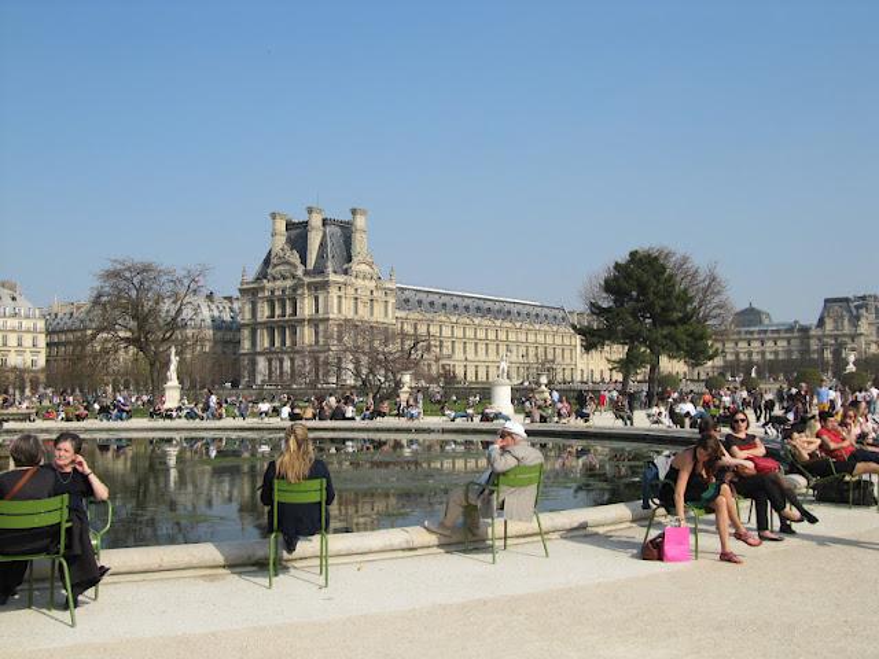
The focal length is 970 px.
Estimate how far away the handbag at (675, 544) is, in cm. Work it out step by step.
Edges: (676, 526), (676, 562)
Physical span ~ 28.6 cm
Apparent span = 562 - 526 = 36 px
Distance from the camera = focal length * physical span / apparent span = 970 * 28.6 / 36 = 770.6 cm
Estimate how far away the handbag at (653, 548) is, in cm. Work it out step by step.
Edges: (660, 532), (660, 561)
Physical span ~ 22.4 cm
Apparent span = 561 - 532 = 29 px
Distance from the camera = focal length * physical span / apparent span = 970 * 22.4 / 29 = 749.2 cm
